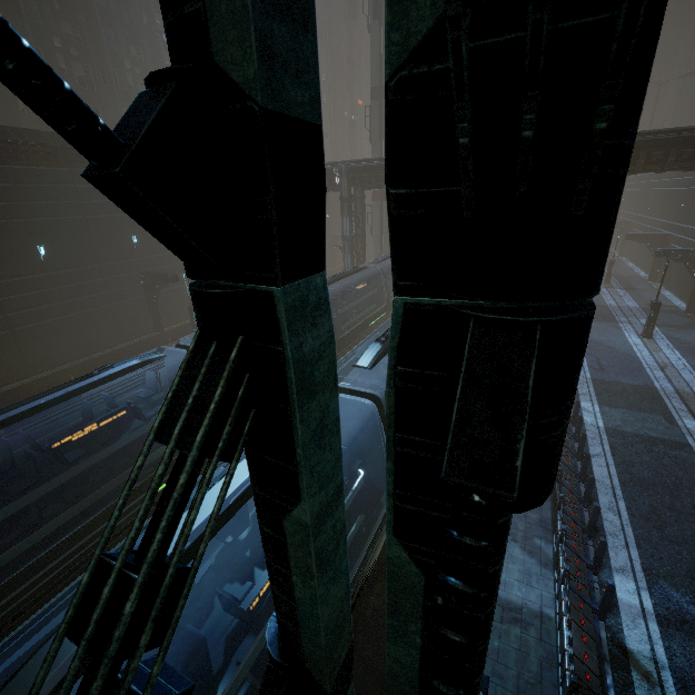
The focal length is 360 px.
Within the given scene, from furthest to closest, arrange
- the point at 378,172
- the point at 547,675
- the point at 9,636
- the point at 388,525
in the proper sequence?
the point at 378,172, the point at 9,636, the point at 547,675, the point at 388,525

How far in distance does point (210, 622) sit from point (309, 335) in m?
6.53

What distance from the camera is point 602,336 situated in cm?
2444

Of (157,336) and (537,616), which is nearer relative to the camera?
(537,616)

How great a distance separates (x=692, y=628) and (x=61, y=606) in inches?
593

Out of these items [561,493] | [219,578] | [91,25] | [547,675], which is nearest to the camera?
[219,578]

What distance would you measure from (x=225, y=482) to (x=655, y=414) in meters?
20.4

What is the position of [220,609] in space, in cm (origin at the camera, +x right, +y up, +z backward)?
(-210, -434, -587)

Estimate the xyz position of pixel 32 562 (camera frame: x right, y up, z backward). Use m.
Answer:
(-7.12, -4.85, -8.02)

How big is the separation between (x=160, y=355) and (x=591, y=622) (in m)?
13.5

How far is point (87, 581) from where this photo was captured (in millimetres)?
1163

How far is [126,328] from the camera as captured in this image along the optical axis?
27.4 m

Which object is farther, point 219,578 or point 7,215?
point 7,215

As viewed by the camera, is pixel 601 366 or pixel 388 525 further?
pixel 601 366

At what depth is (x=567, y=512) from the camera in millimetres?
10293

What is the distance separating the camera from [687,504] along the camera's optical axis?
11.2 meters

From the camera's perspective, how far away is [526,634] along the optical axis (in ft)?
26.6

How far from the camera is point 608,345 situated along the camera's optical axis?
2300 cm

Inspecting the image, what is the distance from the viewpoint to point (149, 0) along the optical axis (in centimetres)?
3506

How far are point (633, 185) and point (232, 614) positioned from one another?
71.3 meters

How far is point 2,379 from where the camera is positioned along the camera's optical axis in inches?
833

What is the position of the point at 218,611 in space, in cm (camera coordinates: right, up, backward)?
(-213, -435, -585)

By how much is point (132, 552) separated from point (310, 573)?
0.84 metres
